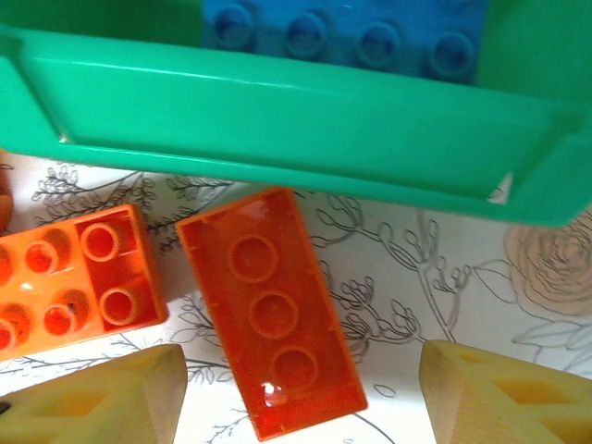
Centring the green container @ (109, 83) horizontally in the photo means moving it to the right.
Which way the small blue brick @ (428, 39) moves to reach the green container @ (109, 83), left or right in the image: left.
